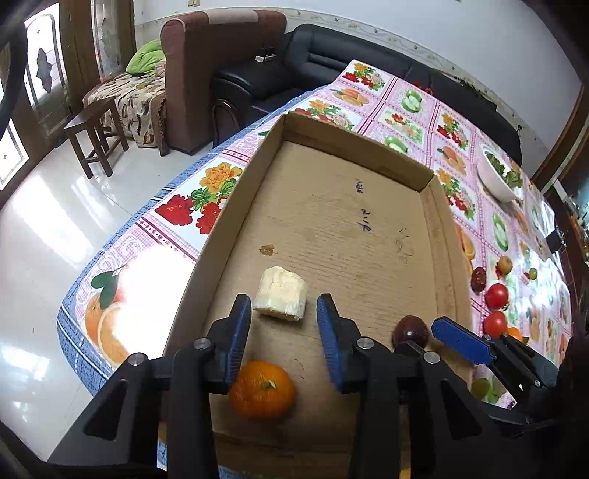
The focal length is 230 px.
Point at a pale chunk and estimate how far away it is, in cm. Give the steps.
Location: (281, 296)
Endpoints: (259, 286), (305, 300)
Size in the image = √((305 - 259)² + (300 - 286)²) = 48 px
Real size ≈ 2.8 cm
Depth = focal length · real size / size in the image = 230 · 2.8 / 48 = 13.4 cm
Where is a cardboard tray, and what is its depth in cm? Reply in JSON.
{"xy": [324, 203], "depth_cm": 20.8}
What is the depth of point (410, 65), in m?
0.919
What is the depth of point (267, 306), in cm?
12.2
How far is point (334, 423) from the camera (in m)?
0.111
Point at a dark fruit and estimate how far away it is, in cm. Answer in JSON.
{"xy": [409, 328], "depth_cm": 13.3}
